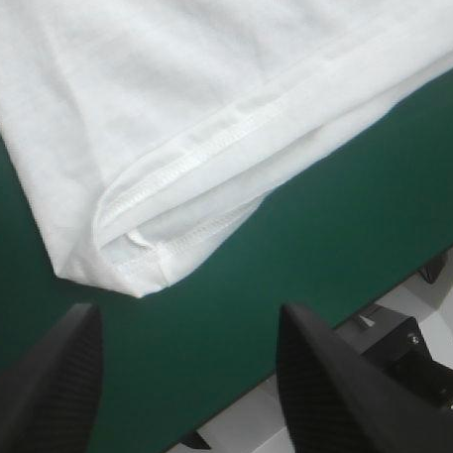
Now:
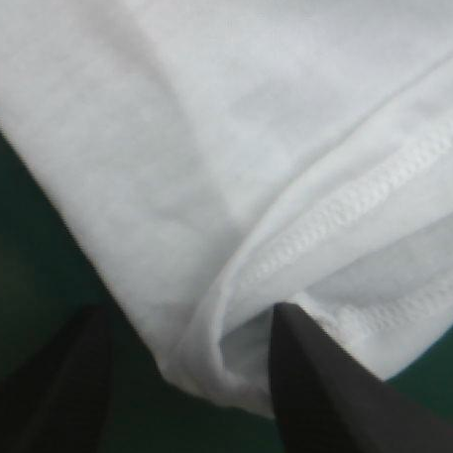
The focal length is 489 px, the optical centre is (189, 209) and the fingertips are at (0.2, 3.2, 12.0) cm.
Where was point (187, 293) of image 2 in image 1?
[75, 222]
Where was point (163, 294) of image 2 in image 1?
[62, 221]
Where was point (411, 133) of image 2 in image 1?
[189, 149]
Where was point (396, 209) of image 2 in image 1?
[182, 184]
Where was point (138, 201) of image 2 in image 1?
[55, 165]
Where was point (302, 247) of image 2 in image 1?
[137, 199]
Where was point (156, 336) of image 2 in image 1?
[56, 247]
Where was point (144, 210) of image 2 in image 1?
[58, 170]
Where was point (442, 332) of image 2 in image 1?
[208, 254]
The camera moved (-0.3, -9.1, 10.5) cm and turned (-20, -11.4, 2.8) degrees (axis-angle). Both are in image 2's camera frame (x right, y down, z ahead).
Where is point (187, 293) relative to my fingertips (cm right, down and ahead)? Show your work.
In image 1: (75, 222)
Lens distortion: small
Corrected for the turn = (75, 222) rotated by (20, 11.4, -2.8) degrees = (168, 51)
Parallax in y = 51 - 293 = -242 px
Pixels from centre = 51 - 209 = -158 px
Depth = (focal length * move down - pixels from centre * move ahead) / parallax = (489 * (-9.1) - (-158) * 10.5) / (-242) = (-4449.9 - (-1659)) / (-242) = -2790.9 / (-242) = 11.5 cm
Right of the camera = (x - centre x) * depth / focal length = (187 - 189) * 11.5 / 489 = 0.0 cm
Down from the camera = (y - centre y) * depth / focal length = (293 - 209) * 11.5 / 489 = 2.0 cm
Offset = (right, down, depth) - fingertips = (0.0, 2.0, 11.5) - (0.2, 3.2, 12.0) = (-0.2, -1.2, -0.5) cm
Between the fingers? maybe
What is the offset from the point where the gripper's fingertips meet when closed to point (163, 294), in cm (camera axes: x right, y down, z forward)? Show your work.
In image 1: (62, 221)
Lens distortion: small
Corrected for the turn = (62, 221) rotated by (20, 11.4, -2.8) degrees = (156, 51)
Parallax in y = 51 - 294 = -243 px
Pixels from centre = 51 - 209 = -158 px
Depth = (focal length * move down - pixels from centre * move ahead) / parallax = (489 * (-9.1) - (-158) * 10.5) / (-243) = (-4449.9 - (-1659)) / (-243) = -2790.9 / (-243) = 11.5 cm
Right of the camera = (x - centre x) * depth / focal length = (163 - 189) * 11.5 / 489 = -0.6 cm
Down from the camera = (y - centre y) * depth / focal length = (294 - 209) * 11.5 / 489 = 2.0 cm
Offset = (right, down, depth) - fingertips = (-0.6, 2.0, 11.5) - (0.2, 3.2, 12.0) = (-0.8, -1.2, -0.5) cm
Between the fingers? maybe
